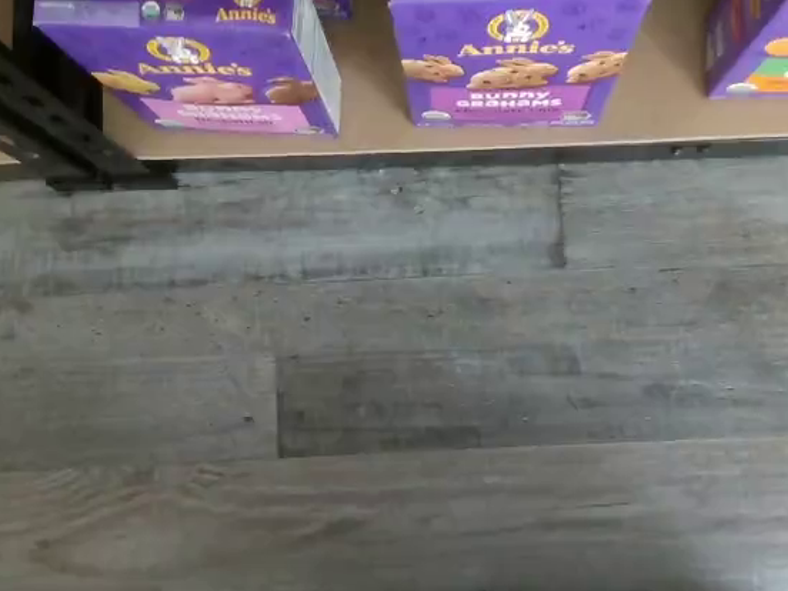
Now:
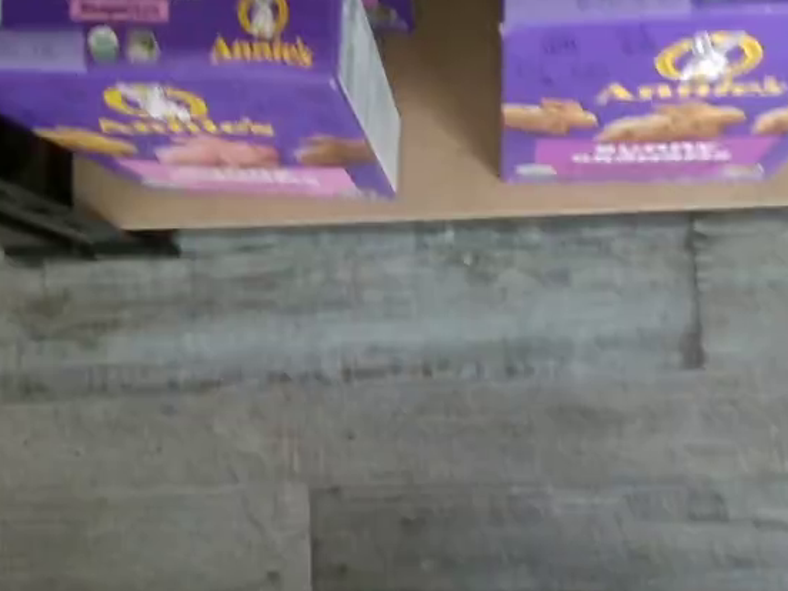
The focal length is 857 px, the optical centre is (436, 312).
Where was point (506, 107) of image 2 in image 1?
[404, 62]
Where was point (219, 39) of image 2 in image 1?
[220, 9]
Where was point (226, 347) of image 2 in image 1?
[213, 254]
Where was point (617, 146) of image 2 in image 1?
[484, 93]
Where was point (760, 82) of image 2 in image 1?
[556, 44]
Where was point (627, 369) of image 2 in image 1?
[510, 268]
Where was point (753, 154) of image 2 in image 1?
[577, 101]
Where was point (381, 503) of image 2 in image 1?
[329, 367]
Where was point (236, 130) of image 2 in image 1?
[227, 71]
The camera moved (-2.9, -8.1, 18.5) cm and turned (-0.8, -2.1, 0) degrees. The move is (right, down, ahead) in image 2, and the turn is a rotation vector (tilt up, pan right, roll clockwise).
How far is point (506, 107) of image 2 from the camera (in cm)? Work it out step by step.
In image 1: (404, 62)
Lens distortion: small
Without the rotation = (404, 62) rotated by (0.8, 2.1, 0) degrees = (435, 49)
Disparity in x = 435 - 506 = -71 px
Pixels from centre = 435 - 436 = -1 px
Depth = (focal length * move right - pixels from centre * move ahead) / disparity = (857 * (-2.9) - (-1) * 18.5) / (-71) = (-2485.3 - (-18.5)) / (-71) = -2466.8 / (-71) = 34.7 cm
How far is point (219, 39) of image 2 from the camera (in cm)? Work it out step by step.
In image 1: (220, 9)
Lens distortion: small
Without the rotation = (220, 9) rotated by (0.8, 2.1, 0) degrees = (252, -2)
Disparity in y = -2 - 39 = -41 px
Pixels from centre = -2 - 312 = -314 px
Depth = (focal length * move down - pixels from centre * move ahead) / disparity = (857 * (-8.1) - (-314) * 18.5) / (-41) = (-6941.7 - (-5809)) / (-41) = -1132.7 / (-41) = 27.6 cm
